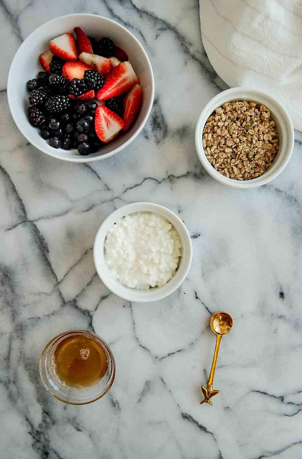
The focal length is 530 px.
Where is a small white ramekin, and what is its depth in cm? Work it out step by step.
Location: (280, 126)
Opposite edges: (209, 102), (285, 165)
Apparent span = √((285 − 209)² + (165 − 102)²) = 99 px
Real span ≈ 9.9 cm
Depth = focal length × real span ÷ apparent span = 530 × 9.9 ÷ 99 = 53.0 cm
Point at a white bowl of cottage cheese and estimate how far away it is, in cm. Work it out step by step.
Location: (143, 252)
Opposite edges: (133, 300), (152, 202)
Apparent span = √((152 − 133)² + (300 − 202)²) = 100 px
Real span ≈ 10.1 cm
Depth = focal length × real span ÷ apparent span = 530 × 10.1 ÷ 100 = 53.5 cm
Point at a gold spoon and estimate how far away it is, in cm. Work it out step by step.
Location: (219, 330)
Opposite edges: (206, 402), (223, 312)
Apparent span = √((223 − 206)² + (402 − 312)²) = 92 px
Real span ≈ 9.9 cm
Depth = focal length × real span ÷ apparent span = 530 × 9.9 ÷ 92 = 57.0 cm
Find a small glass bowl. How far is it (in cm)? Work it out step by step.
Location: (73, 391)
Opposite edges: (40, 357), (109, 388)
Apparent span = √((109 − 40)² + (388 − 357)²) = 76 px
Real span ≈ 7.8 cm
Depth = focal length × real span ÷ apparent span = 530 × 7.8 ÷ 76 = 54.4 cm
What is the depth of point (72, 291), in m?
0.572
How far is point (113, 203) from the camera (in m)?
0.570
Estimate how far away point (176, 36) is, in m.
0.566
